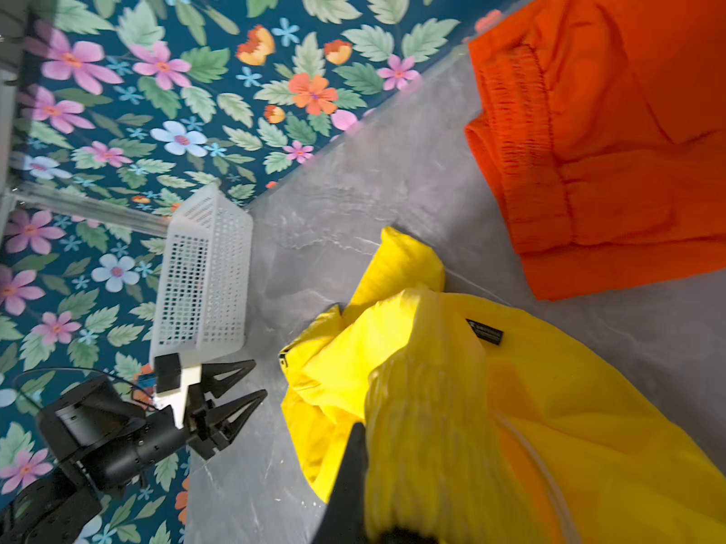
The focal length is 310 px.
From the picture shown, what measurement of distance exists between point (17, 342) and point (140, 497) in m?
0.400

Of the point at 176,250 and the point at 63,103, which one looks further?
the point at 176,250

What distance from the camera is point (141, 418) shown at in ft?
1.308

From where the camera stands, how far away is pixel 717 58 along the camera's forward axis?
0.213m

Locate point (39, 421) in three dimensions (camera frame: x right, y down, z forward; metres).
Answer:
(-0.348, 0.151, 0.343)

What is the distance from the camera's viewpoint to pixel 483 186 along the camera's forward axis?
13.51 inches

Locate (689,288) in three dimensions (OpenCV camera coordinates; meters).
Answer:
(0.245, 0.012, 0.220)

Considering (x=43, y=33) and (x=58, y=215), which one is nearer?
(x=43, y=33)

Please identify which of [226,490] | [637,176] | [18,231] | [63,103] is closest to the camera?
[637,176]

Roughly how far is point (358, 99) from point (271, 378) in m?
0.479

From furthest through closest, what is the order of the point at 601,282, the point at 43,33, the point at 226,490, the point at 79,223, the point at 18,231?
the point at 79,223, the point at 18,231, the point at 226,490, the point at 43,33, the point at 601,282

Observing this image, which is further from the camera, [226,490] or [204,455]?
[226,490]

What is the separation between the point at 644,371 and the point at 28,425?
969mm

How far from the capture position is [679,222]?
205 mm

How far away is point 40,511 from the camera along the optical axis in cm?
33.3

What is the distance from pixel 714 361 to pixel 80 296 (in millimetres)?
1017

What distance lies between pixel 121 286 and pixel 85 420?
0.504m

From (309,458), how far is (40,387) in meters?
0.621

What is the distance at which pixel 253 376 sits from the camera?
601 mm

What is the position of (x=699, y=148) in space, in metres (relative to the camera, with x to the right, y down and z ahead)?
(0.239, -0.082, 0.205)

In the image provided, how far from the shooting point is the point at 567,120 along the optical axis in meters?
0.264

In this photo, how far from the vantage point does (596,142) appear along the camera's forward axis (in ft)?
0.834

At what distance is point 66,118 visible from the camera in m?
0.503
